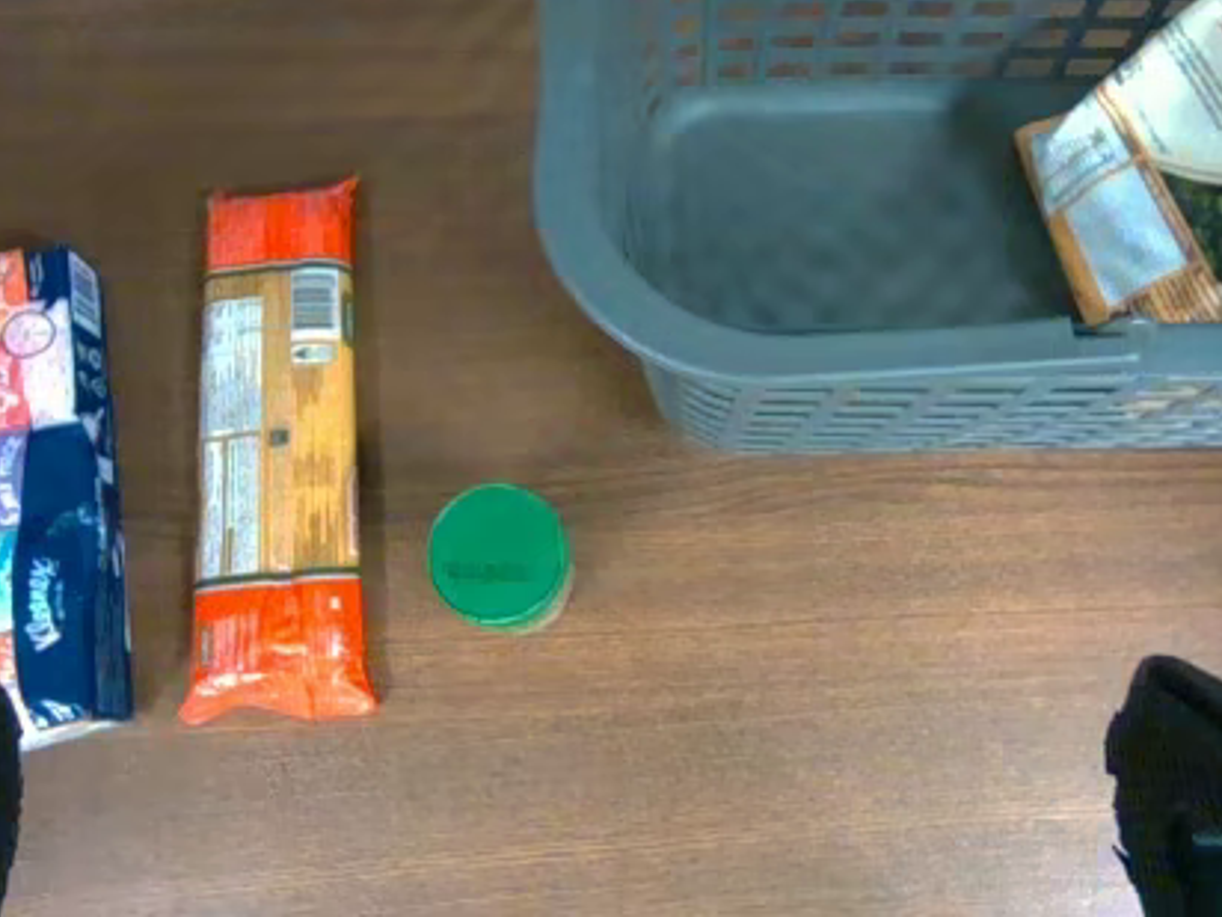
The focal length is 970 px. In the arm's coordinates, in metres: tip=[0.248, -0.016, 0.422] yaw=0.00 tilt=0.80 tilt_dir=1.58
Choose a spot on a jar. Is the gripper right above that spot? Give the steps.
Jar: pixel (496, 559)
Where the gripper would land: (621, 729)
Gap right in the picture ≈ -0.059 m
Gap up in the picture ≈ 0.074 m
Picture right, in the arm's axes = (cos(yaw), sin(yaw)) = (cos(0.00), sin(0.00)) = (1.000, 0.000)
Picture up, in the arm's axes = (-sin(yaw), cos(yaw)) = (0.000, 1.000)
Move = gap right × picture right + gap up × picture up = -0.059 × (1.000, 0.000) + 0.074 × (0.000, 1.000) = (-0.059, 0.074) m
New position = tip + move = (0.248, -0.016) + (-0.059, 0.074) = (0.189, 0.058) m
Length of the move = √((-0.059)² + 0.074²) = 0.095 m
Lined up (within 0.02 m)? 0.095 ≥ 0.02, so no
